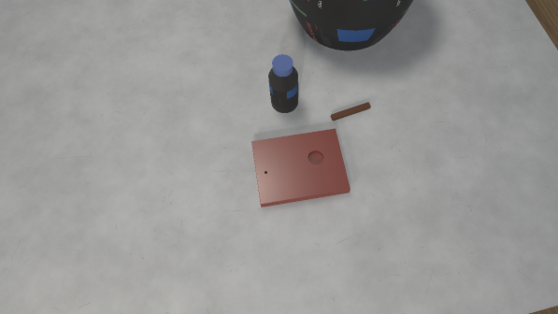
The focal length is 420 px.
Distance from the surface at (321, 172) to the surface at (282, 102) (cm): 12.6
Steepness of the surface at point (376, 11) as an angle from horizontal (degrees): 87
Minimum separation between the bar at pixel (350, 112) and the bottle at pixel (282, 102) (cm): 5.7
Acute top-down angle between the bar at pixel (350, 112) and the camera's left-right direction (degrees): 20
